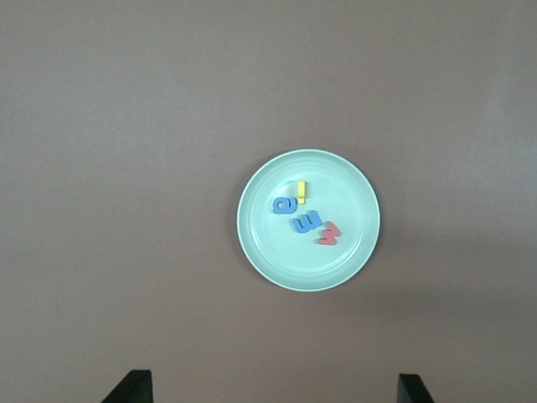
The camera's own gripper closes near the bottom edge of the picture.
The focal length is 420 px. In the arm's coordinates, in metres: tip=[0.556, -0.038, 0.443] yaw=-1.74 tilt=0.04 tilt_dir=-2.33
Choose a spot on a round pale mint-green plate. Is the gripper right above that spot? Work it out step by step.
Round pale mint-green plate: at (290, 258)
Spot straight below the gripper: (284, 245)
Offset right in the image ≈ 0.008 m
Offset up in the image ≈ -0.020 m
Image right, in the arm's axes = (cos(yaw), sin(yaw)) = (cos(-1.74), sin(-1.74)) = (-0.168, -0.986)
Image up, in the arm's axes = (-sin(yaw), cos(yaw)) = (0.986, -0.168)
Move = offset right × image right + offset up × image up = 0.008 × (-0.168, -0.986) + (-0.020) × (0.986, -0.168) = (-0.021, -0.005) m
Goal = tip + move = (0.556, -0.038) + (-0.021, -0.005) = (0.535, -0.043) m
Length of the move = √((-0.021)² + (-0.005)²) = 0.022 m
Lined up (within 0.02 m)? 0.022 ≥ 0.02, so no
